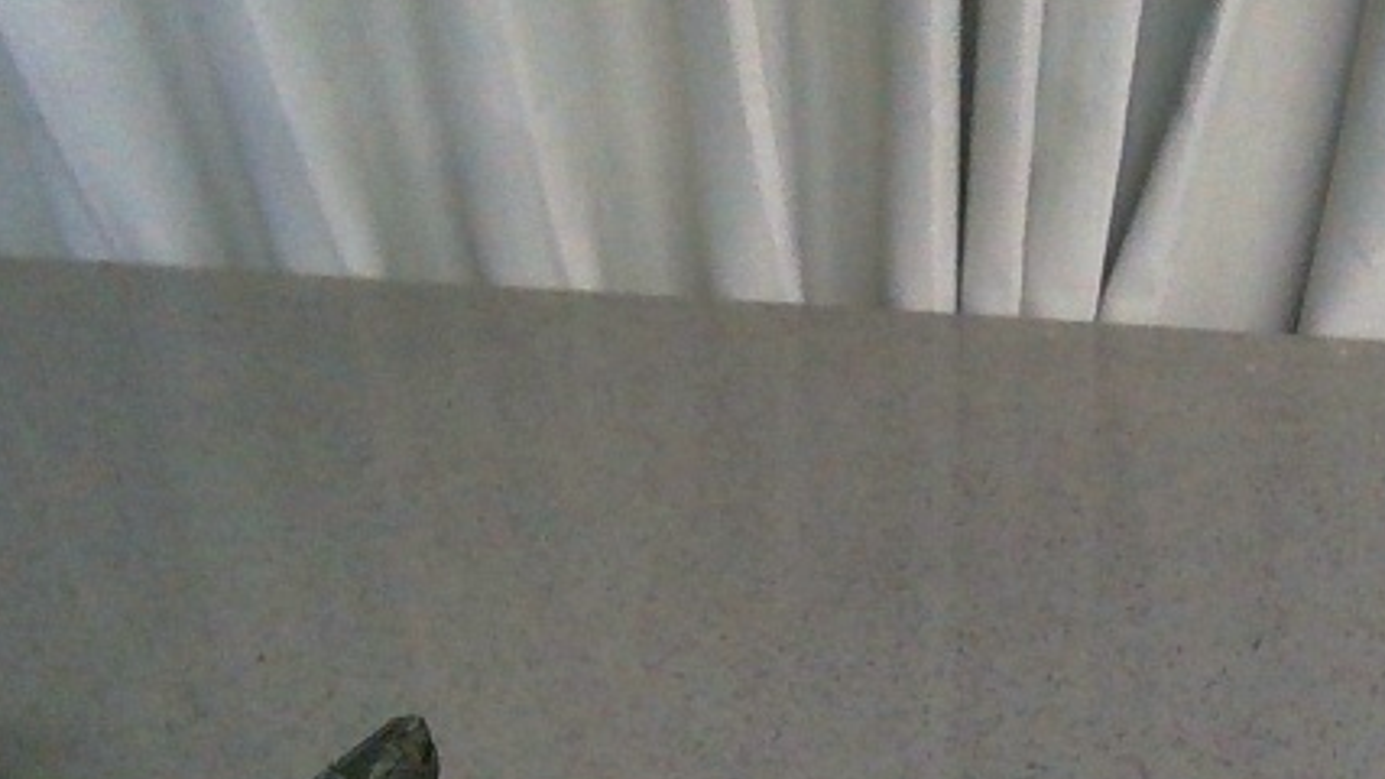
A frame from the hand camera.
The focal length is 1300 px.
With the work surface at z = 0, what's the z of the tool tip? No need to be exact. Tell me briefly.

The fingertips are 24 centimetres off the work surface.

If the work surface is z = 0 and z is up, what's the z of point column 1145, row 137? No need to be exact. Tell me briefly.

Relative to the work surface, the height of point column 1145, row 137 is 10 centimetres.

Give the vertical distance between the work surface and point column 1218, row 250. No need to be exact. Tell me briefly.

Relative to the work surface, the height of point column 1218, row 250 is 4 centimetres.

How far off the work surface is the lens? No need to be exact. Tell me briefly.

The lens's height over the work surface is 31 centimetres.

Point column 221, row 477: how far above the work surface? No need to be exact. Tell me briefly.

Point column 221, row 477 is 0 centimetres above the work surface.

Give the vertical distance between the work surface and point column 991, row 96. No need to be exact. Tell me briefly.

Measured up from the work surface, point column 991, row 96 is at 13 centimetres.

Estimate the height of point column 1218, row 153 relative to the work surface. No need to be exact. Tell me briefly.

Relative to the work surface, the height of point column 1218, row 153 is 10 centimetres.

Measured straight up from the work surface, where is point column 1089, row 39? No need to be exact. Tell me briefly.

Relative to the work surface, the height of point column 1089, row 39 is 16 centimetres.

